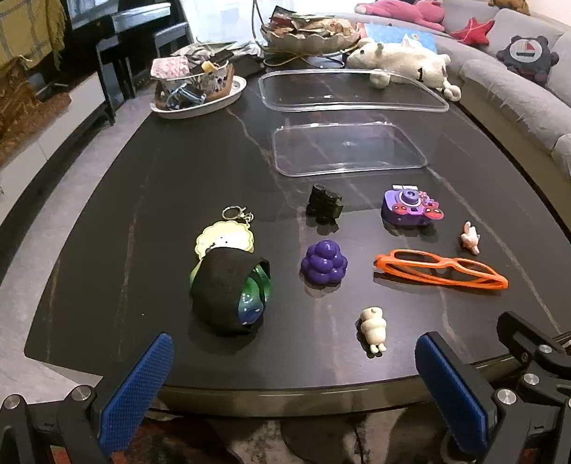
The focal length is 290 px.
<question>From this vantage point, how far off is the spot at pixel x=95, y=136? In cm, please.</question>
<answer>149.1 centimetres</answer>
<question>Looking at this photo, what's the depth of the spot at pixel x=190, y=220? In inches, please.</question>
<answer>12.3 inches</answer>
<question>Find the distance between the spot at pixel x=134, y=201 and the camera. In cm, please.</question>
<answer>34.4 centimetres</answer>
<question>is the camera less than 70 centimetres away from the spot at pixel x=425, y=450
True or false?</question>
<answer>true</answer>
